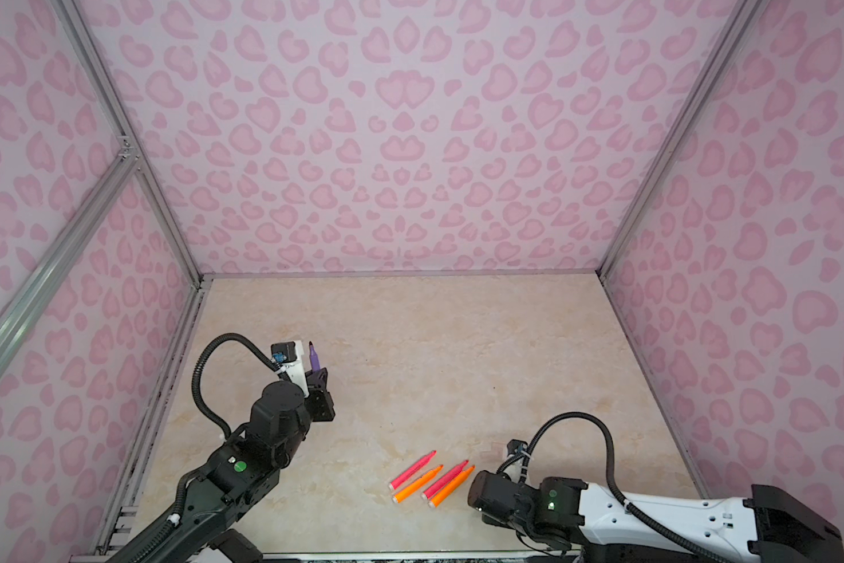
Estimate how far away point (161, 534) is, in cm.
47.5
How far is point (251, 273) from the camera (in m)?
1.263
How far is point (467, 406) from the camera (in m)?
0.971
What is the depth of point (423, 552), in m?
0.784
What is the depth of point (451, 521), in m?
0.820
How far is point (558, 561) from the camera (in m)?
0.762
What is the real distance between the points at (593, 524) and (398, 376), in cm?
54.3
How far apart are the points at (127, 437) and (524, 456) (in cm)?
84.7
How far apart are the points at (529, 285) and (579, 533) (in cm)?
77.2
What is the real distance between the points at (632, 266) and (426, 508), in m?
0.842
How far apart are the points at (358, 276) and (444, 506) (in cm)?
64.9
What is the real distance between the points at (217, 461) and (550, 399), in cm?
73.2
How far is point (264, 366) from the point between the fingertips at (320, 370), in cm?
16.1
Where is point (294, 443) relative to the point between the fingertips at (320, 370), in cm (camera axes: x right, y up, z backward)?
-1.7, -8.2, 16.3
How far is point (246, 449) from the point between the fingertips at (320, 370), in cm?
21.7
